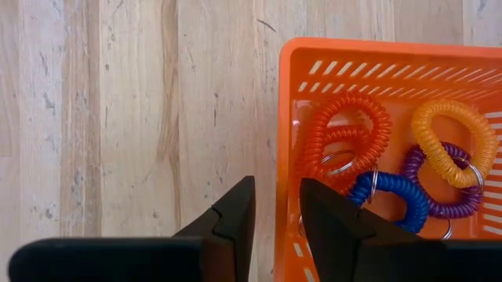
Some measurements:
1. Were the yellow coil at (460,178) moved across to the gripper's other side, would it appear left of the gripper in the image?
Yes
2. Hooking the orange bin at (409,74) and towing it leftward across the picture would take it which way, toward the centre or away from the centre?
Toward the centre
